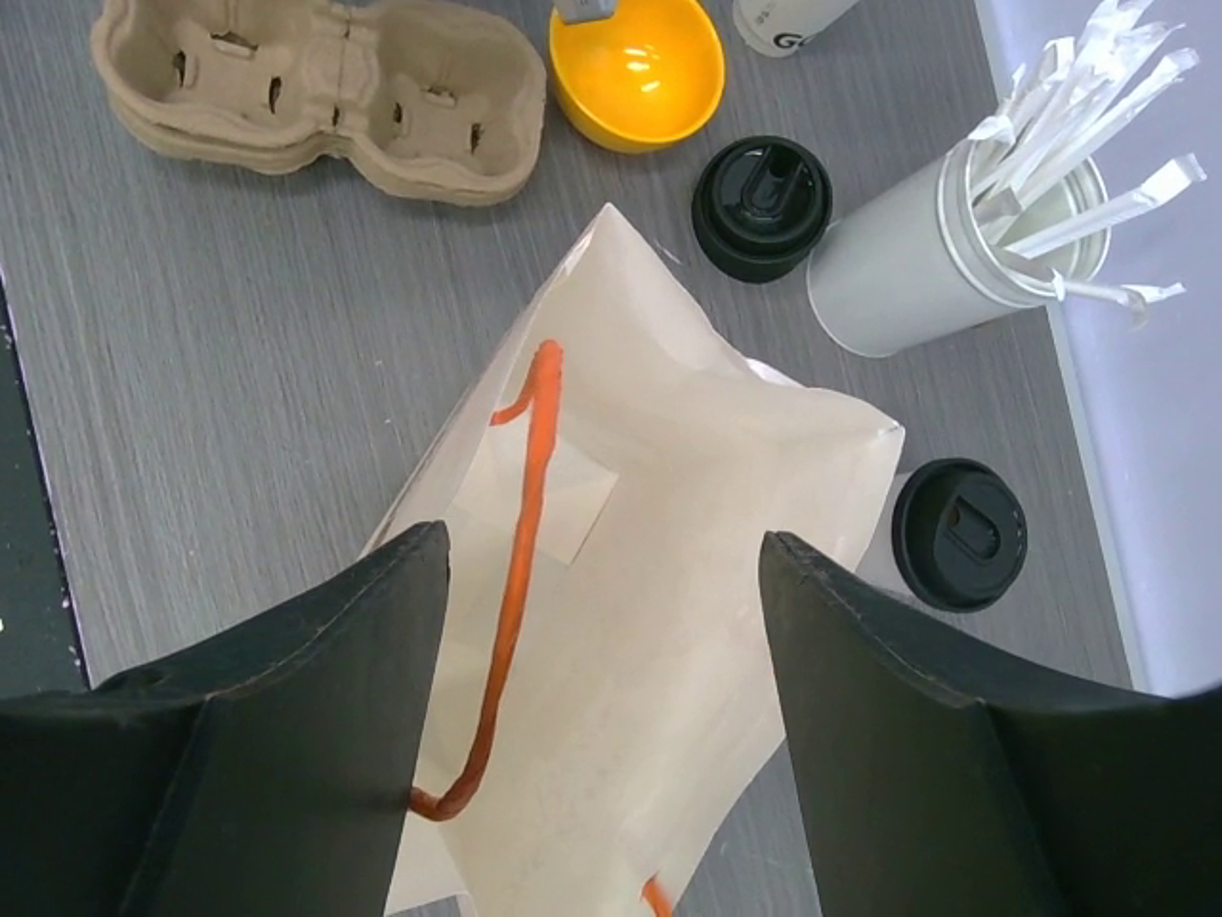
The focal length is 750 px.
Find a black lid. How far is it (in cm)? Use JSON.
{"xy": [760, 201], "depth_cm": 48.1}
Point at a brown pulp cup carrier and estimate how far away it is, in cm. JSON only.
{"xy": [422, 90], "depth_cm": 43.5}
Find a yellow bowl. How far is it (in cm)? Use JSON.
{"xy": [642, 71], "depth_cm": 47.9}
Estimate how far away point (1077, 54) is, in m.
0.350
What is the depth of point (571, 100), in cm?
43.1
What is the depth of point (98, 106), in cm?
40.2
